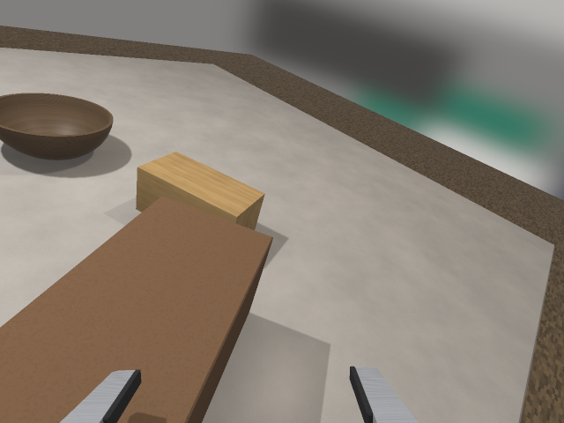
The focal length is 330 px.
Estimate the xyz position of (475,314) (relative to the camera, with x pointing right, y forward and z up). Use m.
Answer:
(0.185, 0.315, -0.098)

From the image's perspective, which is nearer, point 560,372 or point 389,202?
point 389,202

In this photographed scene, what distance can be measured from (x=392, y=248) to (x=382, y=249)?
0.052 feet

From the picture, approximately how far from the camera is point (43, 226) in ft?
0.859

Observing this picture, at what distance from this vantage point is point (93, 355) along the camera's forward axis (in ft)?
0.395

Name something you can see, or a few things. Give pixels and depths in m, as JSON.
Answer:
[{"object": "block", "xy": [197, 189], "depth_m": 0.282}, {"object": "bowl", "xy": [53, 122], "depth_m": 0.374}, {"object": "box", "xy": [137, 319], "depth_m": 0.137}]

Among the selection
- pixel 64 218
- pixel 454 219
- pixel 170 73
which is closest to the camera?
pixel 64 218

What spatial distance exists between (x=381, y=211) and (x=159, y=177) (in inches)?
11.29

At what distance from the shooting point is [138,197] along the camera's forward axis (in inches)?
11.86

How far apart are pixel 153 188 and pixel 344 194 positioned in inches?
10.08

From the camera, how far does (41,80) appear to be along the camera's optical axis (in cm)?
49.6

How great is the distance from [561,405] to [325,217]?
154.5 cm

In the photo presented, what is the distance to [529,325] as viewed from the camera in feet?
1.059

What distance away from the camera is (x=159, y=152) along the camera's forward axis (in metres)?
0.411

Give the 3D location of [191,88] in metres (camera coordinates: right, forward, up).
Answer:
(-0.181, 0.660, 0.246)

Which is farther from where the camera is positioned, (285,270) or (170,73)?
(170,73)

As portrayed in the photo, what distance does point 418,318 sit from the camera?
289 millimetres

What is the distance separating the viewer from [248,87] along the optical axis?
0.784 meters
